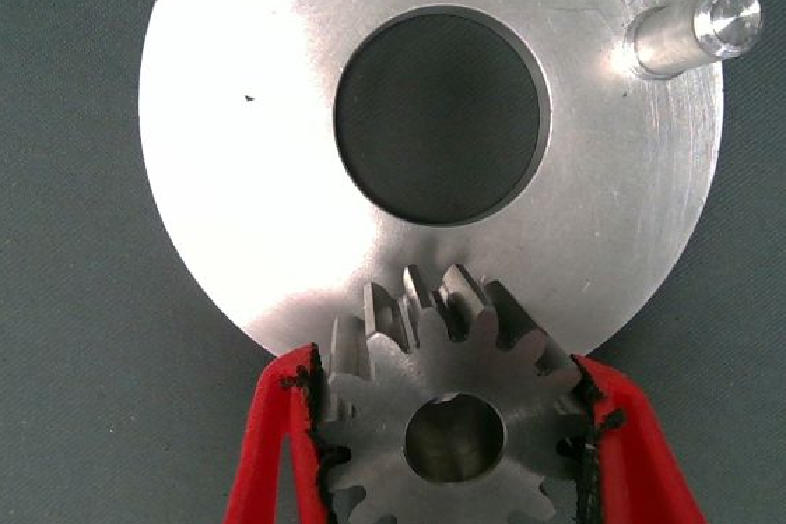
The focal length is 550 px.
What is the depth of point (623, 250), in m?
0.130
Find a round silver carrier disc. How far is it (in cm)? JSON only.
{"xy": [270, 222], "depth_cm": 12.4}
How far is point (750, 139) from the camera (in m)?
0.136
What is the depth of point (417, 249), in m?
0.127
